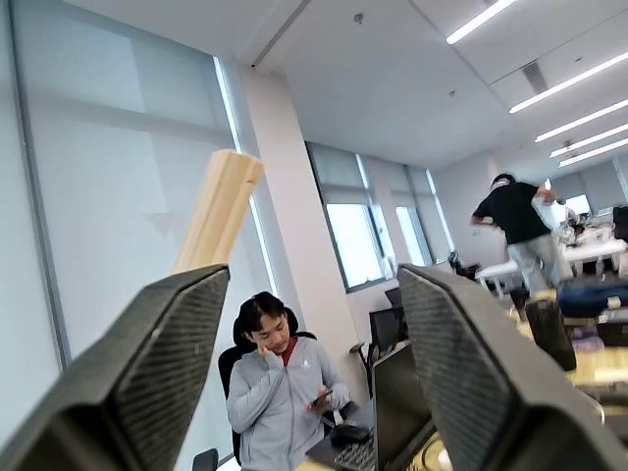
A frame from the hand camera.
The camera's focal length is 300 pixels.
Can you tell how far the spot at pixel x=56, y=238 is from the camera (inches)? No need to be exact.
54 in.
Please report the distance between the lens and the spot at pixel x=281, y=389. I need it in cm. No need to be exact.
118 cm.
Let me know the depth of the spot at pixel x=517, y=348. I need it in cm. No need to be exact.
6 cm.
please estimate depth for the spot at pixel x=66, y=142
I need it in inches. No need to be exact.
58 in.
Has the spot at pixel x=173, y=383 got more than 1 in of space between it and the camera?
Yes.
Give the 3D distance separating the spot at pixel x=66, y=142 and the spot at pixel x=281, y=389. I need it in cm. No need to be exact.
158 cm.
